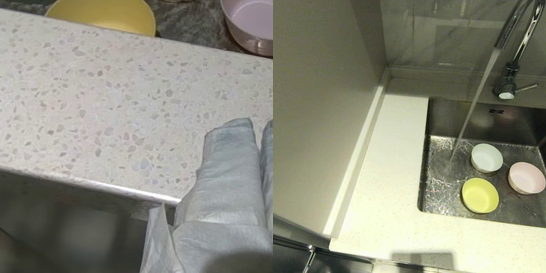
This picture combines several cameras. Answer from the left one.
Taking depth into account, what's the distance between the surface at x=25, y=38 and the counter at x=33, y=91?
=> roughly 37 mm
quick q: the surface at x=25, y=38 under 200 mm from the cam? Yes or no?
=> no
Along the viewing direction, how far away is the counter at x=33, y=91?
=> roughly 277 mm
